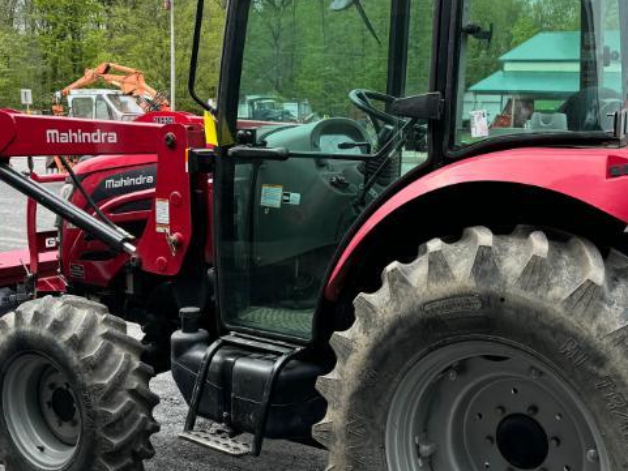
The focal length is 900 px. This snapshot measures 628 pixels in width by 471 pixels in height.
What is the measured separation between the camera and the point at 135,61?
41.9 m

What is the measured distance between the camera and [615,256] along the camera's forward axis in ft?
8.62

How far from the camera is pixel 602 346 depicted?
2373 mm

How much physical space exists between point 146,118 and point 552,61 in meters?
2.62

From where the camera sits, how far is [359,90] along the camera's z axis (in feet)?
11.0

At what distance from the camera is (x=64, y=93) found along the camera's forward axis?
84.8 feet

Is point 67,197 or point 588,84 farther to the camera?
point 67,197

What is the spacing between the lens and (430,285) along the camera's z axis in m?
2.64

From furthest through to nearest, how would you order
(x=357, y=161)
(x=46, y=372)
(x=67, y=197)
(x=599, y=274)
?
1. (x=67, y=197)
2. (x=46, y=372)
3. (x=357, y=161)
4. (x=599, y=274)

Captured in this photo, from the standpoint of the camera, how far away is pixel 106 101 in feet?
74.3

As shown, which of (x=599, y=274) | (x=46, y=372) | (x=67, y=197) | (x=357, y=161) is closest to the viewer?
(x=599, y=274)

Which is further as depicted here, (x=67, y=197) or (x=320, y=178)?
(x=67, y=197)

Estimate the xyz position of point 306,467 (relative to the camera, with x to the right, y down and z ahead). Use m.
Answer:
(-0.03, 1.10, 4.31)

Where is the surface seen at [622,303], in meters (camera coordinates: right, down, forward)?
(0.84, 0.18, 2.39)

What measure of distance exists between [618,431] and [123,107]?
2168 centimetres

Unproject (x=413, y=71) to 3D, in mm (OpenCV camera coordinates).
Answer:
(352, -582, 3158)

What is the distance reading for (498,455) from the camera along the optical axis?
112 inches

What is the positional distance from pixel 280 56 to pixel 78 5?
42.4 metres

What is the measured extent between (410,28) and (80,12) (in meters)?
42.9

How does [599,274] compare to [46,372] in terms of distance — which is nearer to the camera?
[599,274]

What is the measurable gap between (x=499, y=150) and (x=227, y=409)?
146 cm

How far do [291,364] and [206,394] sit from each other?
1.26 feet

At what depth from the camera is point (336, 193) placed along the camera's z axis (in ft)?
11.2
